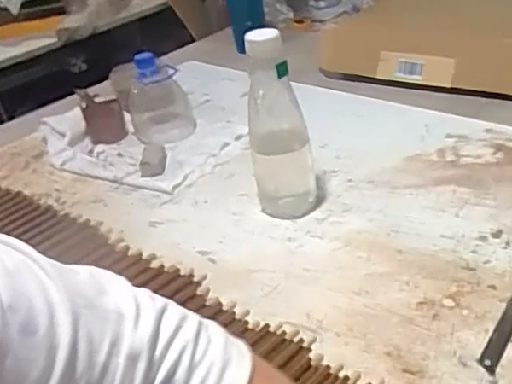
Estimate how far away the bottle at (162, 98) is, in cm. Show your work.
Endpoints: (143, 52), (170, 143)
True span ≈ 15.6 cm
Span in pixels = √((170 - 143)² + (143 - 52)²) = 95 px
Focal length ≈ 620 px
Depth = focal length · true span / span in pixels = 620 · 15.6 / 95 = 101.8 cm
